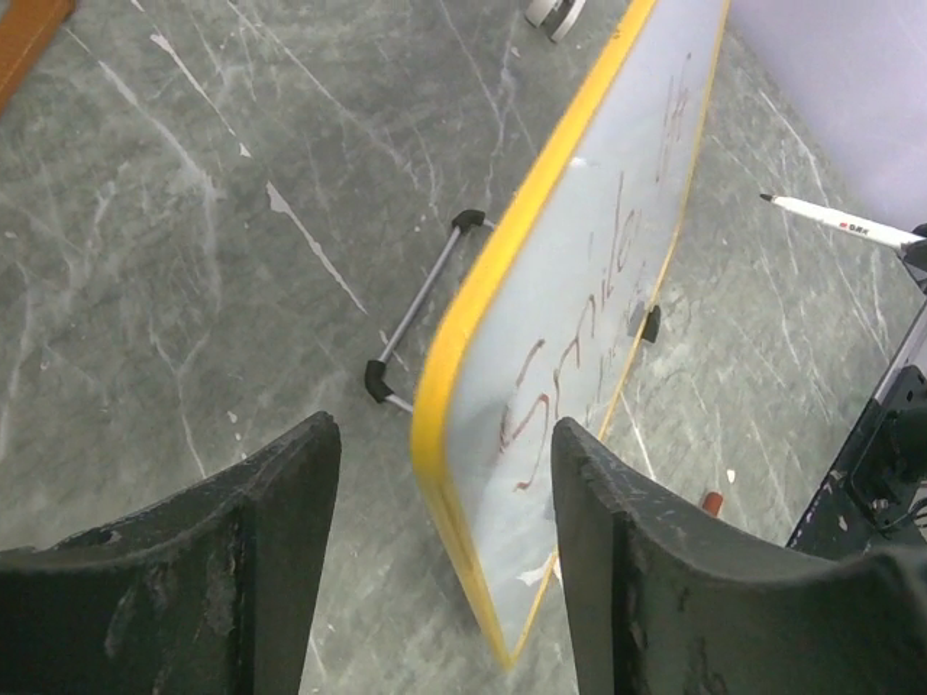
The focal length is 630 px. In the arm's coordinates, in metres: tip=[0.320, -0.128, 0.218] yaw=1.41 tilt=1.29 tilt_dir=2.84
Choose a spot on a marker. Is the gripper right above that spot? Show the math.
Marker: pixel (861, 228)
Spot straight below the gripper: (443, 424)
Offset right in the image ≈ 0.261 m
Offset up in the image ≈ 0.152 m
Image right, in the arm's axes = (cos(yaw), sin(yaw)) = (cos(1.41), sin(1.41)) = (0.160, 0.987)
Image up, in the arm's axes = (-sin(yaw), cos(yaw)) = (-0.987, 0.160)
Move = offset right · image right + offset up · image up = 0.261 · (0.160, 0.987) + 0.152 · (-0.987, 0.160) = (-0.108, 0.282) m
Target = tip + move = (0.320, -0.128) + (-0.108, 0.282) = (0.212, 0.154) m
Length of the move = √((-0.108)² + 0.282²) = 0.302 m
Lined up (within 0.02 m)? 0.302 ≥ 0.02, so no
